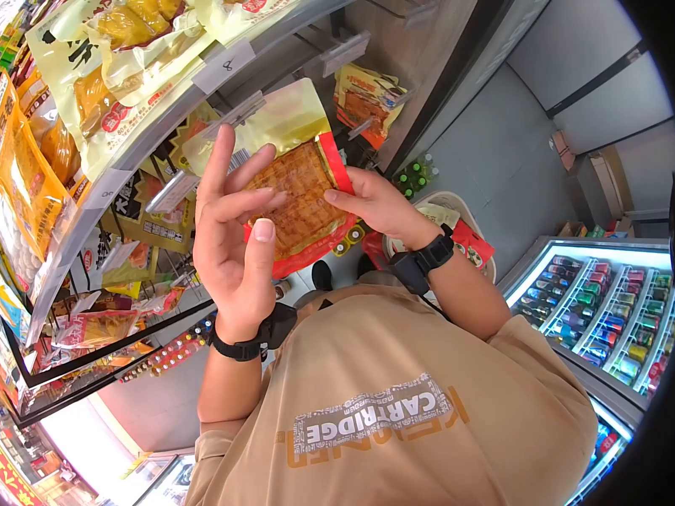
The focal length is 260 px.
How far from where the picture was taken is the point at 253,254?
0.628ft

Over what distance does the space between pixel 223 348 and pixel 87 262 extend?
32.2 cm

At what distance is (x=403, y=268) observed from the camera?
35.2 centimetres

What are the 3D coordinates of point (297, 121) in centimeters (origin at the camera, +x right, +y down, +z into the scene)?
(-4.4, -15.9, 28.3)

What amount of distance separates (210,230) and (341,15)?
639mm

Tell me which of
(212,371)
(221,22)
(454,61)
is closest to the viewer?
(221,22)

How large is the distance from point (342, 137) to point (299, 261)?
885 millimetres

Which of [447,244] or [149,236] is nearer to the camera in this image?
[447,244]

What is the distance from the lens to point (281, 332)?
308mm

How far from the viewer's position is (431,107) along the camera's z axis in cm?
50.9

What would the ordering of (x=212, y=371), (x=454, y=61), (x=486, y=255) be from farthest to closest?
(x=486, y=255) > (x=454, y=61) > (x=212, y=371)

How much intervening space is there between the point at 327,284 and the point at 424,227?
1.11m

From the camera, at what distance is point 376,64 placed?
54.5cm

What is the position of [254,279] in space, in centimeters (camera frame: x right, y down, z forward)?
(-6.3, 2.1, 19.2)

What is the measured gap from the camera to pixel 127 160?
0.15 metres

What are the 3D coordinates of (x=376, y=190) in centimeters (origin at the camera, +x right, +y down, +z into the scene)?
(5.4, -8.4, 34.4)

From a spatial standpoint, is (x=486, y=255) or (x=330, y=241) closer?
(x=330, y=241)

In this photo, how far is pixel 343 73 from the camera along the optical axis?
521 millimetres

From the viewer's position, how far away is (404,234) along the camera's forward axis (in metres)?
0.35

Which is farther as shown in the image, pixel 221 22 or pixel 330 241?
pixel 330 241

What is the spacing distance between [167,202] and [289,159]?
0.16 metres

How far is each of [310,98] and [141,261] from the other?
18.91 inches

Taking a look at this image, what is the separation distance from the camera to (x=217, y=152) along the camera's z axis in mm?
177
